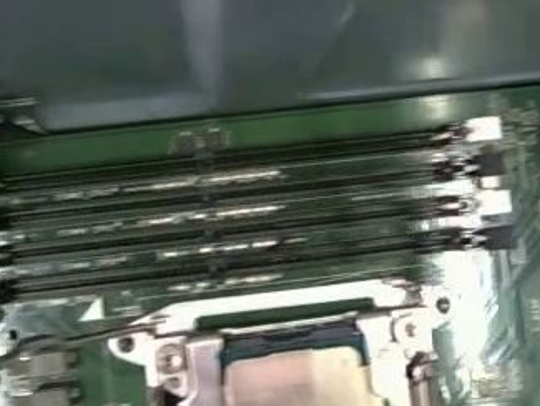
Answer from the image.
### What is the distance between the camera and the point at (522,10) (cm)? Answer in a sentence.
I'd say 12.6 cm.

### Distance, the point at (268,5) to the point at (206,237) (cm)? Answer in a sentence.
The distance is about 9.7 cm.

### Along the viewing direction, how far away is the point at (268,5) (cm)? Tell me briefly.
Maybe 10.7 cm.

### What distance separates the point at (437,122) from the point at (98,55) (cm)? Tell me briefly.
Around 11.1 cm.

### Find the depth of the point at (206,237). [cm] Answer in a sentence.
It's roughly 19.3 cm from the lens.

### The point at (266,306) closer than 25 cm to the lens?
yep

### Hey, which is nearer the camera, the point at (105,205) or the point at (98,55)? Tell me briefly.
Looks like the point at (98,55).

